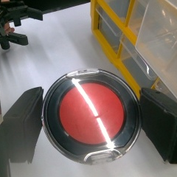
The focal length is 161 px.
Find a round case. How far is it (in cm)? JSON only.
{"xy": [91, 115], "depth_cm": 9.5}
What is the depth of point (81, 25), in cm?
50.6
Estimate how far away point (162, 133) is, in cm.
7.8
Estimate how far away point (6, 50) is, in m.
0.461
